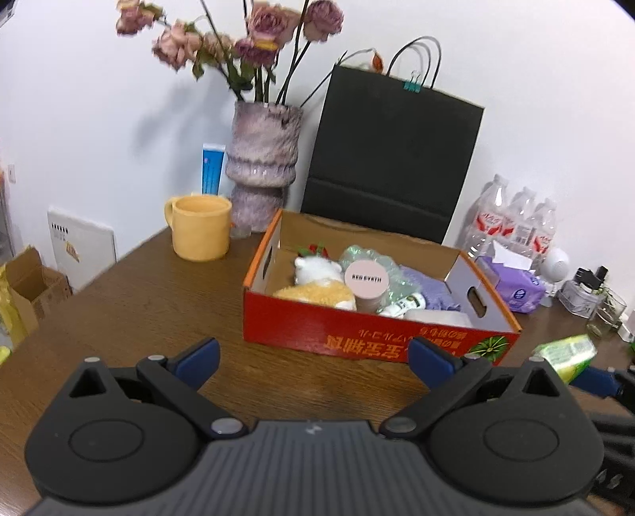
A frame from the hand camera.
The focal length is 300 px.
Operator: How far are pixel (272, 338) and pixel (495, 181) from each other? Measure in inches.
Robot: They're about 19.9 inches apart.
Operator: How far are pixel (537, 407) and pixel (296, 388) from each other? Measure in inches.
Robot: They're about 9.4 inches apart.
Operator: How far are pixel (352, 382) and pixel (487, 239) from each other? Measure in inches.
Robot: They're about 16.5 inches apart.
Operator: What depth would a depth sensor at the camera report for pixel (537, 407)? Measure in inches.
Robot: 2.1 inches or so.
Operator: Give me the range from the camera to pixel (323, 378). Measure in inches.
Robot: It's about 11.2 inches away.
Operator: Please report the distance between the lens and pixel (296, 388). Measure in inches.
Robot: 10.5 inches, roughly.
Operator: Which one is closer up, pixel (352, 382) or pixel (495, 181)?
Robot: Looks like pixel (352, 382).
